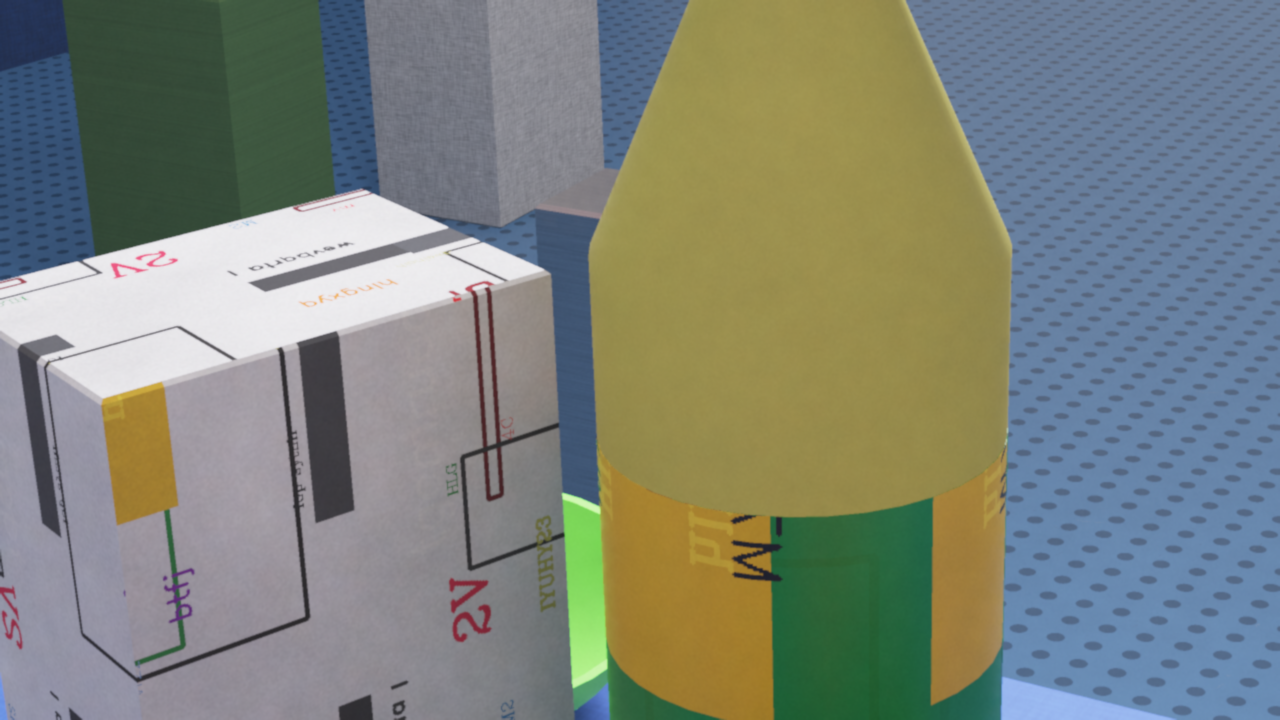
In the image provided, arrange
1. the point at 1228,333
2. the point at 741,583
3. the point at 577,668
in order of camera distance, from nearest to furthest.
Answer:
1. the point at 741,583
2. the point at 577,668
3. the point at 1228,333

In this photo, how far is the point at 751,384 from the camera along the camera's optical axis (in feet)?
1.349

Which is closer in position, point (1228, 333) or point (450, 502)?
point (450, 502)

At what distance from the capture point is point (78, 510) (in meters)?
0.419

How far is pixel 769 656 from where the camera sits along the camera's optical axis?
1.412ft

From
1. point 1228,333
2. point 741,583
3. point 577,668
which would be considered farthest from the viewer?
point 1228,333

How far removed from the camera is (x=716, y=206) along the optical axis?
1.344 ft

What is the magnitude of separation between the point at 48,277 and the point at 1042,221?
2.976 m

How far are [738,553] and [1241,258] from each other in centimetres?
287.4

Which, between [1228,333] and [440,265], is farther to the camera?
[1228,333]

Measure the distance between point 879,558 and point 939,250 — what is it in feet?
0.180

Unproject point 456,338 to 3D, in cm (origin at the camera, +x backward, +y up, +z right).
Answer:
(-43.9, 0.4, -3.3)

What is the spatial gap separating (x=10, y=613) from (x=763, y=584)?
14.6 cm

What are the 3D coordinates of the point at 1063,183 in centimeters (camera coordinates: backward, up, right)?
(-349.7, 25.3, 60.6)

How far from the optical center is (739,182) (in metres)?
0.408

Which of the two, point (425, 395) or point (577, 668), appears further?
point (577, 668)

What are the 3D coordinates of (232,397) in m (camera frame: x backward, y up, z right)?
(-0.414, -0.006, -0.069)

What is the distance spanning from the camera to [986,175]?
3543mm

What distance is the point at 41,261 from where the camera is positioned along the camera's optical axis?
3345 mm

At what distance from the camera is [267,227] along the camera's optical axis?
476 mm

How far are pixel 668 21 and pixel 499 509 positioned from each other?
4021mm

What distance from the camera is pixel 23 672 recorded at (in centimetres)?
46.6

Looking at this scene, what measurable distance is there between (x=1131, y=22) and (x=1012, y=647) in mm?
2276
